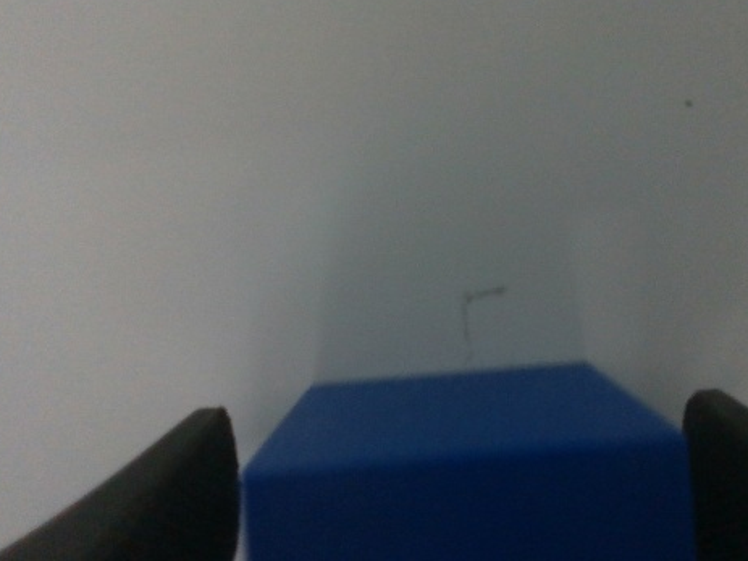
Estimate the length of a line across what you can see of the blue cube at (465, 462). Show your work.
Actual size: about 6.3 cm
Opposite edges: (252, 462), (687, 462)
Apparent size = 687 - 252 = 435 px
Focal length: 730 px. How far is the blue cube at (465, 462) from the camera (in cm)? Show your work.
Depth = focal length * actual size / apparent size = 730 * 6.3 / 435 = 10.6 cm
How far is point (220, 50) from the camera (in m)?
0.146
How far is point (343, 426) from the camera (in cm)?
11.8
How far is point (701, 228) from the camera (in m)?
0.146
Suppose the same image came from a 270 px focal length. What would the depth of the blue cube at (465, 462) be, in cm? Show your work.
Depth = focal length * actual size / apparent size = 270 * 6.3 / 435 = 3.9 cm
